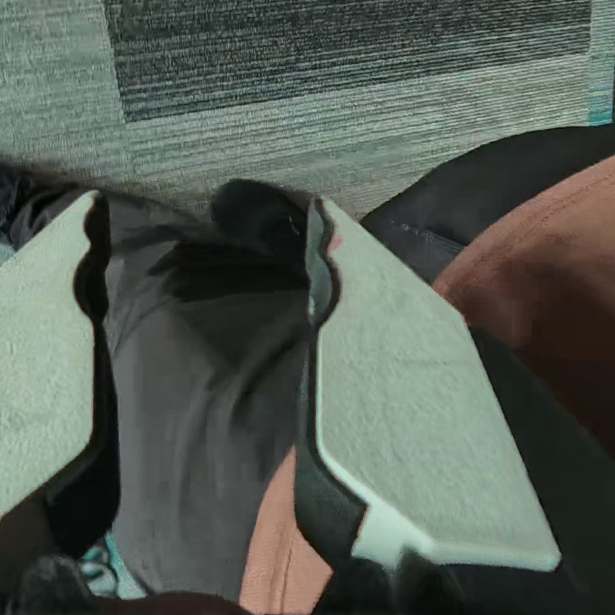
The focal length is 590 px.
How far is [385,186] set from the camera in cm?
108.5

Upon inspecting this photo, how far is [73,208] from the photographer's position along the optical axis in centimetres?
11.5

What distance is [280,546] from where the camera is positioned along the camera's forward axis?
18.9cm

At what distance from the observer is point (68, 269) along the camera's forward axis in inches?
3.89

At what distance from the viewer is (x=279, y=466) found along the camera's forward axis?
0.234m

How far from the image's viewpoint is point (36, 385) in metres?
0.078

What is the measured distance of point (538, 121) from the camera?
1201mm
